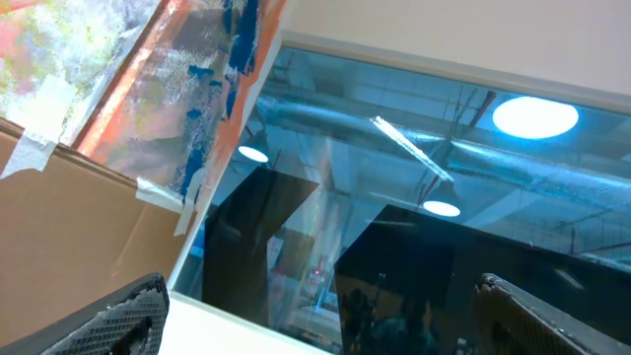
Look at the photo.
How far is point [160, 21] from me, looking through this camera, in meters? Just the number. 0.631
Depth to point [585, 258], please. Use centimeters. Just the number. 84.2
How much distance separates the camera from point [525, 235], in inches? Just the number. 34.4
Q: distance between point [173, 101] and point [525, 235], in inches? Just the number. 38.3
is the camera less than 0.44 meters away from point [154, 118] no
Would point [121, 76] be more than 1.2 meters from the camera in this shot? no
